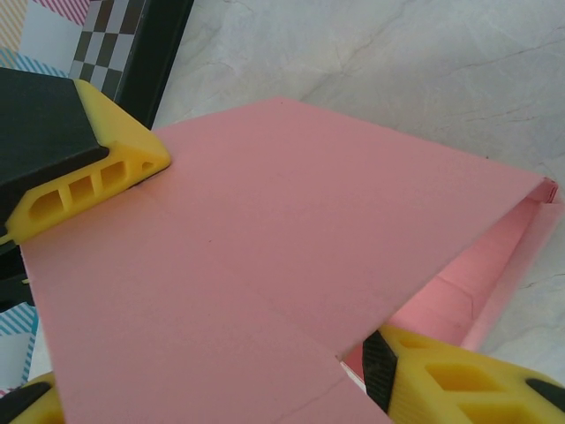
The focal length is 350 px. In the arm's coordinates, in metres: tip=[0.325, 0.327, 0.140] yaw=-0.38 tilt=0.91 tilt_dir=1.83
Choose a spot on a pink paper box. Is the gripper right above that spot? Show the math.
Pink paper box: at (208, 296)
Where the gripper would land: (419, 316)
Error right in the image ≈ -0.002 m
Error up in the image ≈ 0.012 m
Image right, in the arm's axes = (cos(yaw), sin(yaw)) = (cos(-0.38), sin(-0.38)) = (0.929, -0.371)
Image up, in the arm's axes = (-sin(yaw), cos(yaw)) = (0.371, 0.929)
Move = error right * image right + error up * image up = -0.002 * (0.929, -0.371) + 0.012 * (0.371, 0.929) = (0.003, 0.012) m
New position = tip + move = (0.325, 0.327) + (0.003, 0.012) = (0.328, 0.339) m
Length of the move = sqrt(0.003^2 + 0.012^2) = 0.012 m
Lined up (within 0.02 m)? 0.012 < 0.02, so yes
